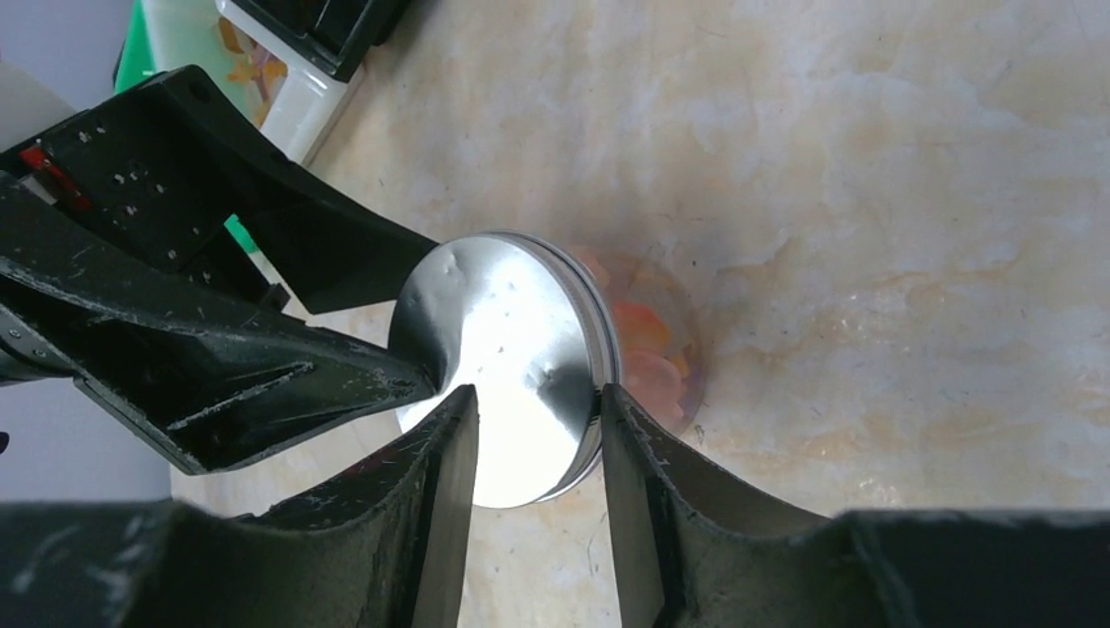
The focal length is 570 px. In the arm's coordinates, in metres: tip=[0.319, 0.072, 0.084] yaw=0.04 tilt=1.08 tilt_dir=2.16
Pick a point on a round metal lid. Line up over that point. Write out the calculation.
Round metal lid: pixel (503, 323)
Where the gripper would land: (552, 393)
Error right in the picture ≈ -0.016 m
Error up in the picture ≈ 0.019 m
Picture right, in the arm's axes = (cos(yaw), sin(yaw)) = (cos(0.04), sin(0.04)) = (0.999, 0.040)
Picture up, in the arm's axes = (-sin(yaw), cos(yaw)) = (-0.040, 0.999)
Move = error right · picture right + error up · picture up = -0.016 · (0.999, 0.040) + 0.019 · (-0.040, 0.999) = (-0.017, 0.018) m
Goal = tip + move = (0.319, 0.072) + (-0.017, 0.018) = (0.302, 0.090) m
Distance to move = √((-0.017)² + 0.018²) = 0.025 m
Already lined up (within 0.02 m)? 0.025 ≥ 0.02, so no
